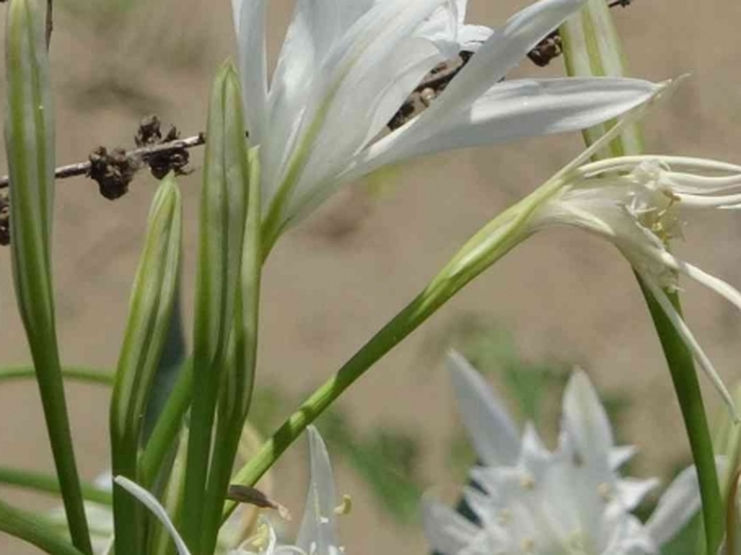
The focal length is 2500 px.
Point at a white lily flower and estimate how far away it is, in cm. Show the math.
Pixel: (380, 51)
Endpoints: (233, 8), (627, 109)
Size in the image = √((627 - 233)² + (109 - 8)²) = 407 px
Actual size ≈ 10.0 cm
Distance = focal length · actual size / size in the image = 2500 · 10.0 / 407 = 61.4 cm
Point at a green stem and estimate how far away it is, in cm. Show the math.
Pixel: (398, 329)
Endpoints: (225, 505), (551, 183)
Size in the image = √((551 - 225)² + (505 - 183)²) = 458 px
Actual size ≈ 11.1 cm
Distance = focal length · actual size / size in the image = 2500 · 11.1 / 458 = 60.6 cm
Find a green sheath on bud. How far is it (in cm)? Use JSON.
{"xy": [591, 39], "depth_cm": 64.7}
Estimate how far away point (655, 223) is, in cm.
61.5
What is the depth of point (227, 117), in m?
0.580
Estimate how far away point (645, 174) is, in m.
0.616
